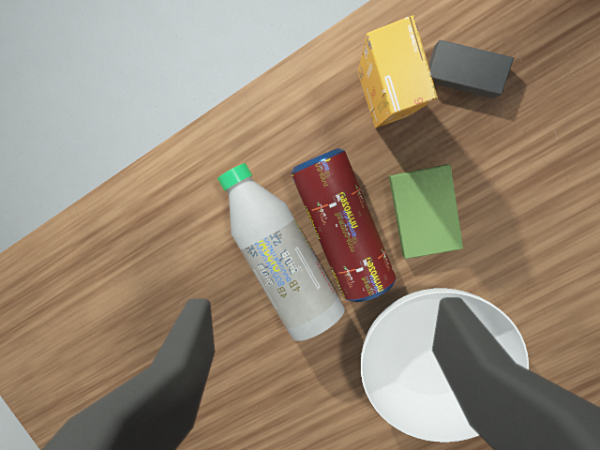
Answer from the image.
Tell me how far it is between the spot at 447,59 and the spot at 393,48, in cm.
About 11cm
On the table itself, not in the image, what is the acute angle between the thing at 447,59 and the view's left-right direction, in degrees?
About 14°
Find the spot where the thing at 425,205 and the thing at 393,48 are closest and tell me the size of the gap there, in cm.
About 5cm
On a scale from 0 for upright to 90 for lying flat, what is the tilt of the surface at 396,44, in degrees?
About 90°
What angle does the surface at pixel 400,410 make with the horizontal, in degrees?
About 62°
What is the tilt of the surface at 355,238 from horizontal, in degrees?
About 14°
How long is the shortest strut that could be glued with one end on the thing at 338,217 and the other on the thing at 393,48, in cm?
About 4cm
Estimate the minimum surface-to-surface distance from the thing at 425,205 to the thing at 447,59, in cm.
About 7cm
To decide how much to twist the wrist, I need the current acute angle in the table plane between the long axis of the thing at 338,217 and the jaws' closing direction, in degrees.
About 67°
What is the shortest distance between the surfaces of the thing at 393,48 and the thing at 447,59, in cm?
About 2cm
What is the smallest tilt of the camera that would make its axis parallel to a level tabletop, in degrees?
About 79°
